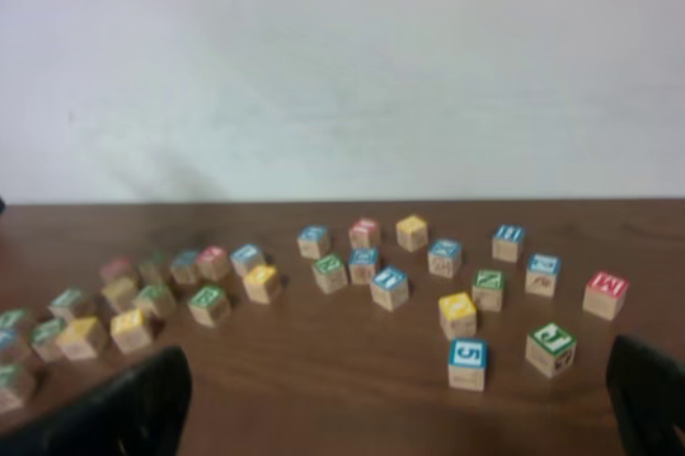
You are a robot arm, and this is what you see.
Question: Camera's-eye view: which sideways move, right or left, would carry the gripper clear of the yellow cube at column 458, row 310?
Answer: left

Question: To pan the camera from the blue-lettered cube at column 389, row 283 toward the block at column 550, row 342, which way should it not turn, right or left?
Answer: left

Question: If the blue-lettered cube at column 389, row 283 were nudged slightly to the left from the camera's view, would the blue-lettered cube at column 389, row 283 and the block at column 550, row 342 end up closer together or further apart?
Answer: further apart

